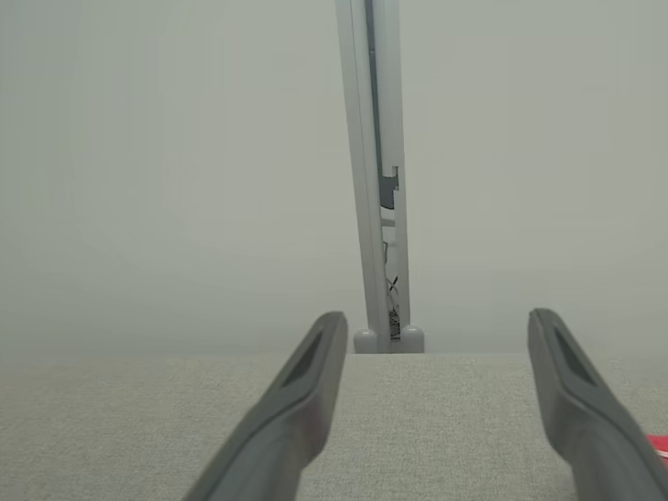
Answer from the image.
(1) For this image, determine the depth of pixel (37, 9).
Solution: Looks like 67.9 cm.
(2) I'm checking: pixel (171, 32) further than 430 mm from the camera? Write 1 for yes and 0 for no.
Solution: 1
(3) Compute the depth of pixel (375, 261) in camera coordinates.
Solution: It's 71.2 cm away.
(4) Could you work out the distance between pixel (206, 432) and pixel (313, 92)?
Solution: I get 46.3 cm.
